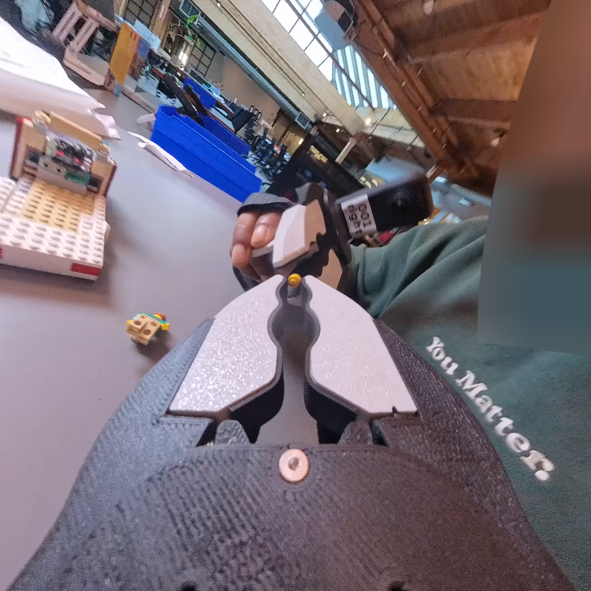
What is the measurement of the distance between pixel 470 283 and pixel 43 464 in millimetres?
350

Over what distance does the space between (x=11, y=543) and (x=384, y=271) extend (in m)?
0.417

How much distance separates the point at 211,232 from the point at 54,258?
246 mm

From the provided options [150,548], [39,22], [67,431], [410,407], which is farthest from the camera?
[39,22]

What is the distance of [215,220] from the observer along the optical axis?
451 millimetres

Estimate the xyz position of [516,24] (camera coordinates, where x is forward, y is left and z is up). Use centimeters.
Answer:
(271.6, -241.6, 296.5)

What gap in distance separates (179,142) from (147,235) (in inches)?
17.92

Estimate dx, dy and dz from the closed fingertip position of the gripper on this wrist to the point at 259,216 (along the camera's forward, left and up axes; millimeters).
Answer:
(52, 28, 53)

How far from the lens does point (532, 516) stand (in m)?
0.153

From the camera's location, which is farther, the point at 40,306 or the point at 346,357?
the point at 40,306

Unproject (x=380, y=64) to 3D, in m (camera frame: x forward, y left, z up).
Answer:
(4.343, -1.491, 4.052)

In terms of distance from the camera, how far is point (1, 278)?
6.17 inches

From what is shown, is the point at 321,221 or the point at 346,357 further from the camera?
the point at 321,221

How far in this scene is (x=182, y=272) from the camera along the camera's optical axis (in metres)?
0.278

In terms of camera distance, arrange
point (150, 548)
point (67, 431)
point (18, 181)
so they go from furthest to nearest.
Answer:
1. point (18, 181)
2. point (67, 431)
3. point (150, 548)

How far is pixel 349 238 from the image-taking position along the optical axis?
269 mm

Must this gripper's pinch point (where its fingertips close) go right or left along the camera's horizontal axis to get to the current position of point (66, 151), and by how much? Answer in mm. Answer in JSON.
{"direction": "left", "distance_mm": 197}

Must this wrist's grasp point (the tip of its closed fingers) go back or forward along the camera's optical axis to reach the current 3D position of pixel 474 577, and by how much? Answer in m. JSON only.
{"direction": "back", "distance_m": 0.107}

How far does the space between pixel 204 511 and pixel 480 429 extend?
0.208 ft

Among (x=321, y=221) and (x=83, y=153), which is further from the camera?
(x=83, y=153)

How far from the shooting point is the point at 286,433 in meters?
0.203

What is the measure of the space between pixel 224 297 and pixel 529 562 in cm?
28.2

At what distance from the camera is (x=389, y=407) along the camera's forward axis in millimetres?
65

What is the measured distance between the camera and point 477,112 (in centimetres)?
410.5

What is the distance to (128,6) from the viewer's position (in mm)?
4943

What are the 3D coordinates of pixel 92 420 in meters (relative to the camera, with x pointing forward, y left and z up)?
(0.133, 0.109, -0.067)

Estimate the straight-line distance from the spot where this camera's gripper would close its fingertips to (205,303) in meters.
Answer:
0.150
